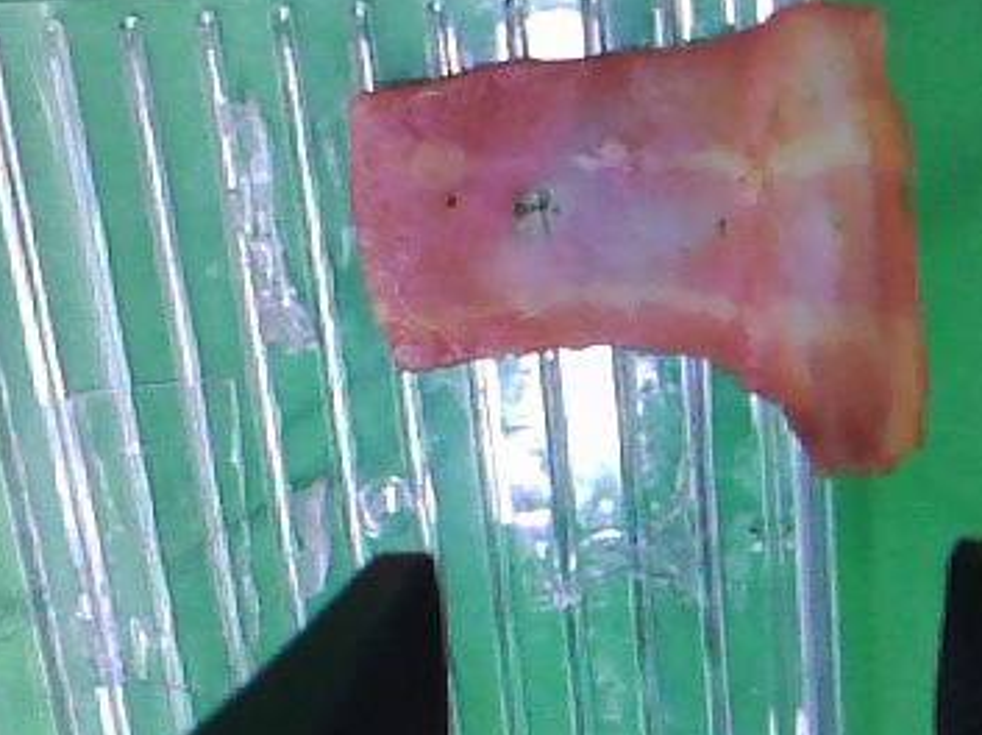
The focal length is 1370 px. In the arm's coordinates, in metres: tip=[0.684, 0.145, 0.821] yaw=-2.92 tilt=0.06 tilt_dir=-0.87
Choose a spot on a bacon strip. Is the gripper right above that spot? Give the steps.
Bacon strip: at (699, 199)
Where the gripper would land: (691, 348)
Gap right in the image: about 0.000 m
Gap up in the image: about 0.020 m
Image right, in the arm's axes = (cos(yaw), sin(yaw)) = (cos(-2.92), sin(-2.92)) = (-0.976, -0.220)
Image up, in the arm's axes = (-sin(yaw), cos(yaw)) = (0.220, -0.976)
Move = gap right * image right + gap up * image up = 0.000 * (-0.976, -0.220) + 0.020 * (0.220, -0.976) = (0.004, -0.020) m
Goal = tip + move = (0.684, 0.145) + (0.004, -0.020) = (0.688, 0.125) m
Distance to move = sqrt(0.004^2 + (-0.020)^2) = 0.02040 m
Lined up (within 0.02 m)? 0.02040 >= 0.02, so no
